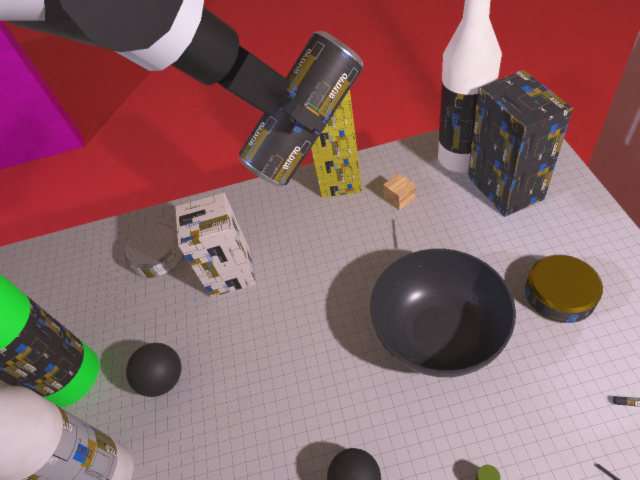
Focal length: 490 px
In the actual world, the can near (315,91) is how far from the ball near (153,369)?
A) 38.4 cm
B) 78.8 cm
A)
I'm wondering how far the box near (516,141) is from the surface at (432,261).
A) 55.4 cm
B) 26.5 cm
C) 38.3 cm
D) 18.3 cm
D)
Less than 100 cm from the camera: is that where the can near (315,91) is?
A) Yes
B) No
A)
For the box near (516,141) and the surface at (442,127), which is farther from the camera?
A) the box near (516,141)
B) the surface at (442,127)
B)
